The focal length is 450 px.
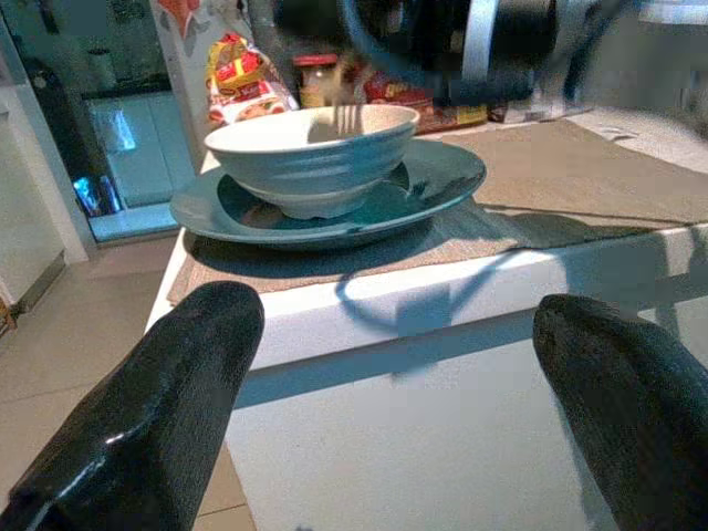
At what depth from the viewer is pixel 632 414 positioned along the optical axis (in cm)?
7.0

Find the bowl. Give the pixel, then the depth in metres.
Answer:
[309,155], 0.280 metres

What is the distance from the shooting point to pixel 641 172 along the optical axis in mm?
391

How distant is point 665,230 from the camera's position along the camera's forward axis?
293mm

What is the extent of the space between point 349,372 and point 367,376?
0.049ft

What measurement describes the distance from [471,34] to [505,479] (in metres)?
0.384

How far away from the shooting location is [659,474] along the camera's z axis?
6.4 centimetres

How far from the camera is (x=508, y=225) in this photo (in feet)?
1.046

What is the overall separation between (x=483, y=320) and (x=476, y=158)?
0.133 meters

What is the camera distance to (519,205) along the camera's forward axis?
0.349m

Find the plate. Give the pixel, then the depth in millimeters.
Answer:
(430, 189), 372 millimeters

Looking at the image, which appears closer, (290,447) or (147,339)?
(147,339)

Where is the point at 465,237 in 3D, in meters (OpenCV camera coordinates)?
(0.074, -0.018, 0.309)

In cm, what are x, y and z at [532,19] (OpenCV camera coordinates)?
(6.9, -9.7, 17.7)

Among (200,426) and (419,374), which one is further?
(419,374)

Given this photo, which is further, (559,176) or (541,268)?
(559,176)

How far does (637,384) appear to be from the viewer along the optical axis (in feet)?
0.226

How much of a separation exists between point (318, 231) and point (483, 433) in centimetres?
21.6

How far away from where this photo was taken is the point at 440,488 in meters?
0.399
